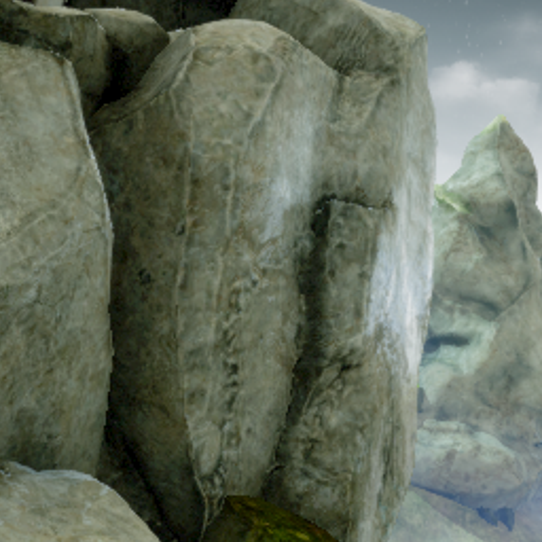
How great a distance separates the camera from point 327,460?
10.5 metres

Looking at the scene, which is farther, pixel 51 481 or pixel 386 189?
pixel 386 189

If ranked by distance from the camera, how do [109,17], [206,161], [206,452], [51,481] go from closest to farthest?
[51,481]
[206,161]
[206,452]
[109,17]

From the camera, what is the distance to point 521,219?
201 feet

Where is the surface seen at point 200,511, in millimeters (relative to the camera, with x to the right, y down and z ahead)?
(-974, 3249, 8824)

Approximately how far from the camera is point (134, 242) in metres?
8.68

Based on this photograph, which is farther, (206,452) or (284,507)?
(284,507)

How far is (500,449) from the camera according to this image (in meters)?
48.5

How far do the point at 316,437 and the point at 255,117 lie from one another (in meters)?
4.98

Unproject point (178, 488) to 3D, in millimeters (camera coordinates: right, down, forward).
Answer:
(-1270, 2963, 8895)

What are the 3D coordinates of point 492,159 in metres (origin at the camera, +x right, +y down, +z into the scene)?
(17.95, -8.93, 60.28)

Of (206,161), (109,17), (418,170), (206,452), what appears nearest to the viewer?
(206,161)

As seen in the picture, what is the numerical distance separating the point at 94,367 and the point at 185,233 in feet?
6.75

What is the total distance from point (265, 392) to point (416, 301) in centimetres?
493

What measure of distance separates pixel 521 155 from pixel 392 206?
5427cm

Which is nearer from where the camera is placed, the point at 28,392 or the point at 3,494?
the point at 3,494

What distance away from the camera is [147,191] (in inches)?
339

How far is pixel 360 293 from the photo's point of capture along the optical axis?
35.1 ft

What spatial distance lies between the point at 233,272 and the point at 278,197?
1.32 m

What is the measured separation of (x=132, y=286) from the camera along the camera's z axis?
872cm

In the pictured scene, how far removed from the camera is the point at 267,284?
964cm

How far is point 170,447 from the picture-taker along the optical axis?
29.1ft

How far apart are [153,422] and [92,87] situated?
4.62m
